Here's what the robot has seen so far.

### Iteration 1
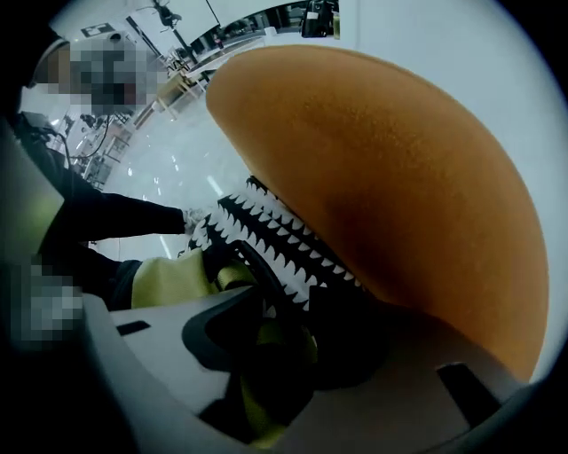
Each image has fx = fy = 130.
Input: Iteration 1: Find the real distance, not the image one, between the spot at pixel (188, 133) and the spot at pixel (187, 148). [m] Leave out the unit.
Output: 0.229

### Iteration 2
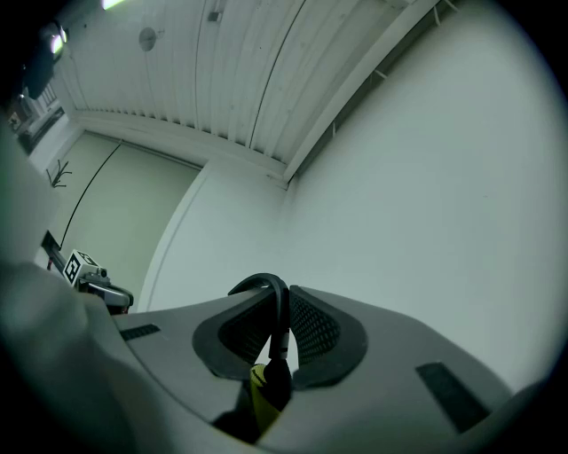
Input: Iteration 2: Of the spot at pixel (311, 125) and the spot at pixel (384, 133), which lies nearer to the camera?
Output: spot at pixel (384, 133)
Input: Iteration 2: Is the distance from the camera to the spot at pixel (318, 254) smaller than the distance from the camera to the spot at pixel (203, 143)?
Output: Yep.
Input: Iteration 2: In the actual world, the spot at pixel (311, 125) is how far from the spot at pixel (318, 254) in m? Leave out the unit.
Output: 1.095
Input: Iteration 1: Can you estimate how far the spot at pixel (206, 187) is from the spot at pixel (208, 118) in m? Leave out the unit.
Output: 0.745
